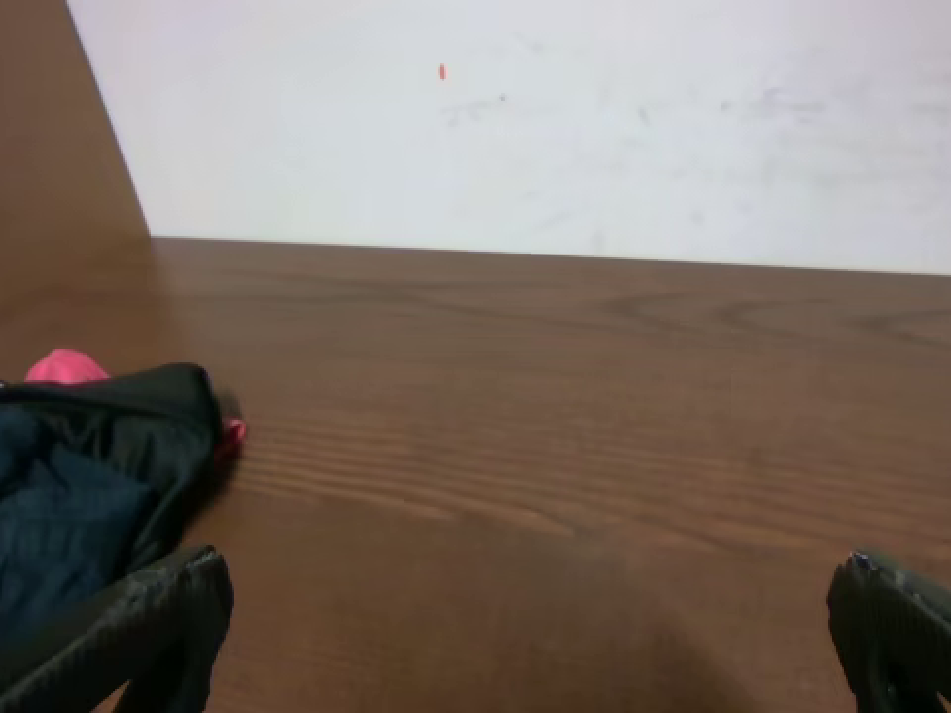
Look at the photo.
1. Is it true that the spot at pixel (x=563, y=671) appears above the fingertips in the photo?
No
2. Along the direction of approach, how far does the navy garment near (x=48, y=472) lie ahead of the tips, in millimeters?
192 mm
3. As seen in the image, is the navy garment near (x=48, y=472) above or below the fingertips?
Above
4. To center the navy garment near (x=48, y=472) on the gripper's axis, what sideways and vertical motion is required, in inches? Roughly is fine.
Left: 10 in, down: 5 in
